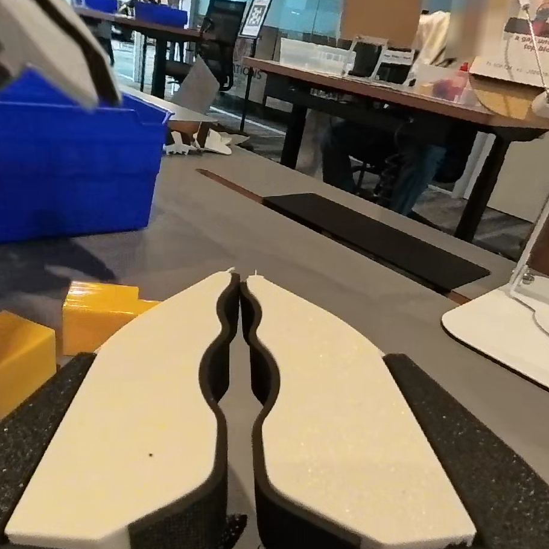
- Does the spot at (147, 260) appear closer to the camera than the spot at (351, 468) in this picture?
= no
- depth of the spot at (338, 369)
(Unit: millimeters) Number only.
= 91
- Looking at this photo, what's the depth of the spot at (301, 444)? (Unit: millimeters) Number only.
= 74
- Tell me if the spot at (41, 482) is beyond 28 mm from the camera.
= yes
